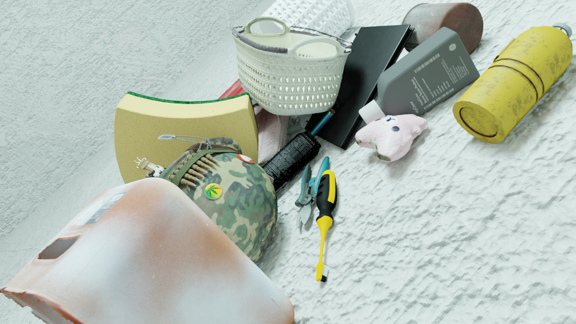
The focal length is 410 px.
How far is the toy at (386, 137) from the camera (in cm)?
59.9
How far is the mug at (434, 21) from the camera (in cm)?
69.5
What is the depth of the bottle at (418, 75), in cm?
62.8
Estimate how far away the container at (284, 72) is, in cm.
77.9
